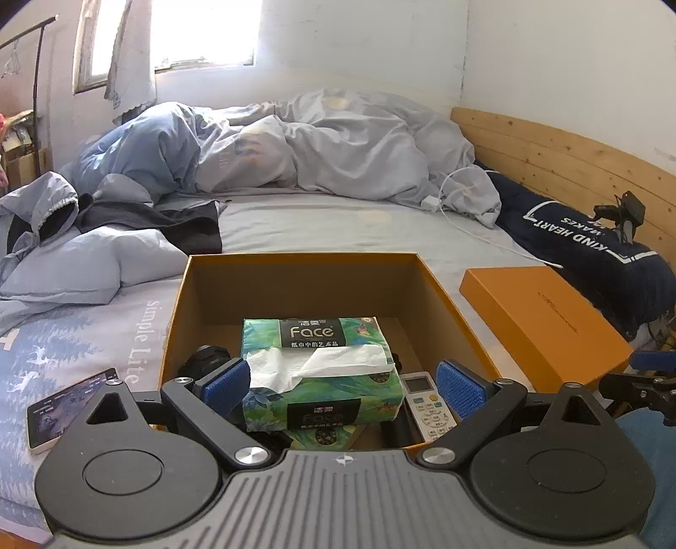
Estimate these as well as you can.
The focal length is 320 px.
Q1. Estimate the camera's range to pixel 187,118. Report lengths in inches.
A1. Around 32 in.

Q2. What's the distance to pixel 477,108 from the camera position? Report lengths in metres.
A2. Around 1.36 m.

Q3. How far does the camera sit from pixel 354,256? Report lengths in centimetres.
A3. Around 39 cm.

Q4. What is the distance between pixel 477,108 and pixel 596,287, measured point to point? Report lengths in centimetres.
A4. Around 124 cm.

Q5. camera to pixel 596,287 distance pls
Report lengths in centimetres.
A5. Around 56 cm.

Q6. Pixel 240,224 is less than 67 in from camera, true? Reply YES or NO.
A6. YES.

